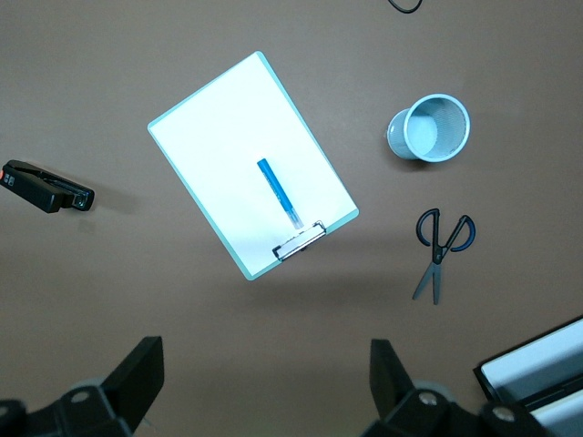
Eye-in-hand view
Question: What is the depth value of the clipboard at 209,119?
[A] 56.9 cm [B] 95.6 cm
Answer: [A] 56.9 cm

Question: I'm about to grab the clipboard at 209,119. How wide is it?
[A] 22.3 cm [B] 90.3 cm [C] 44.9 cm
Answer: [A] 22.3 cm

